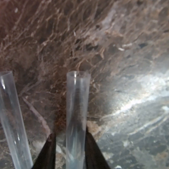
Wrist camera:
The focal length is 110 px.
The fingertips would come level with the open tube at pixel (76, 102) after a forward move of 7 mm.
To line the gripper up with the open tube at pixel (76, 102), it needs to move 6 mm right.
In the end effector frame, the vertical misalignment between the approach axis and the open tube at pixel (76, 102) is 30 mm up.
